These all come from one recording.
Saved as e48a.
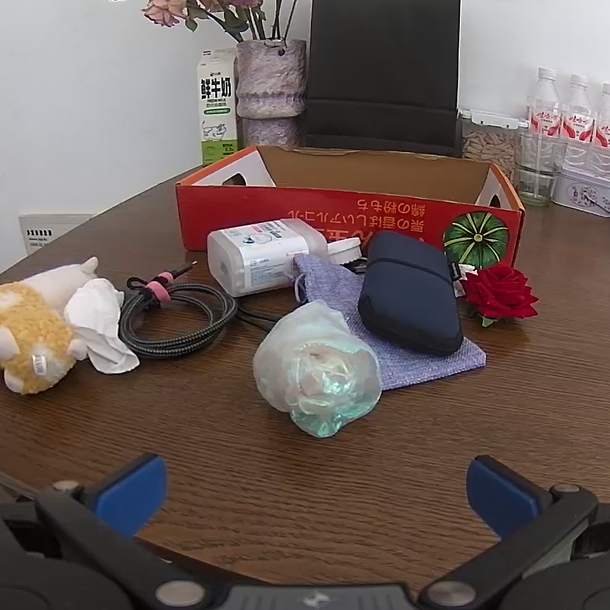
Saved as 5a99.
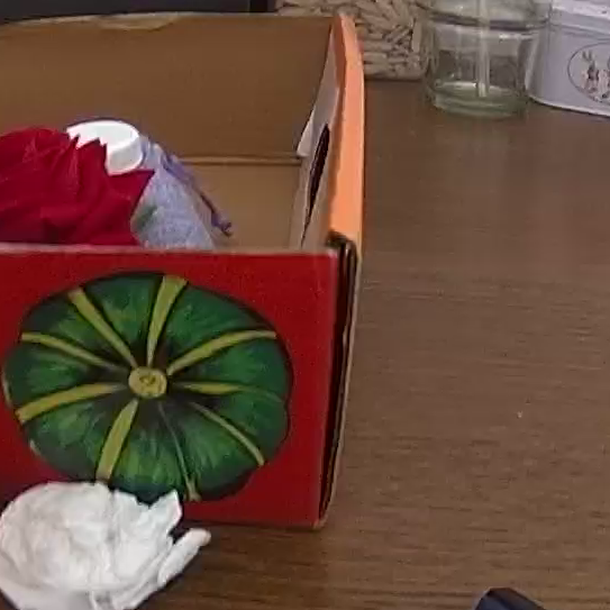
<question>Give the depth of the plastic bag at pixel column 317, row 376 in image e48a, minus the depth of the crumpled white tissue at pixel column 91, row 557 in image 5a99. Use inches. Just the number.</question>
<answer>2.4</answer>
